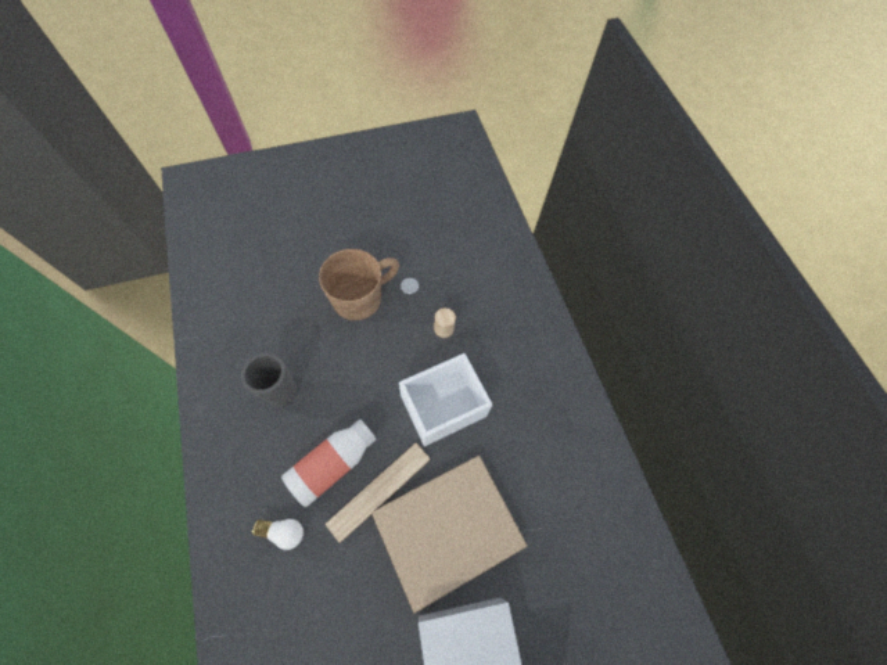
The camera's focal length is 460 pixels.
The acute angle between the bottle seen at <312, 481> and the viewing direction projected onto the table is 43°.
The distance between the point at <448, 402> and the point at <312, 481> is 0.18 meters.
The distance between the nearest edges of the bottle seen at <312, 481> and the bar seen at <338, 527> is 0.03 meters.
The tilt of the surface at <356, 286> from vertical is 90°.
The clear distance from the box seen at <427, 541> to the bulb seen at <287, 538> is 0.07 meters.
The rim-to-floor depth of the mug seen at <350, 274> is 0.06 meters.
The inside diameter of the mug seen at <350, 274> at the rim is 0.07 meters.
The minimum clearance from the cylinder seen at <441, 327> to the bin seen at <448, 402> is 0.05 meters.
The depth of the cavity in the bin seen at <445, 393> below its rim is 0.05 meters.
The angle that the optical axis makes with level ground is 65°.
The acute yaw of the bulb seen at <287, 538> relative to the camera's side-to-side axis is 11°.
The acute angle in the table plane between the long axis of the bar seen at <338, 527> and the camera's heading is 43°.
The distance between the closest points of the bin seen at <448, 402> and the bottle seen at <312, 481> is 0.05 meters.
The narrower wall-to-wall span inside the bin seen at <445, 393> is 0.06 meters.
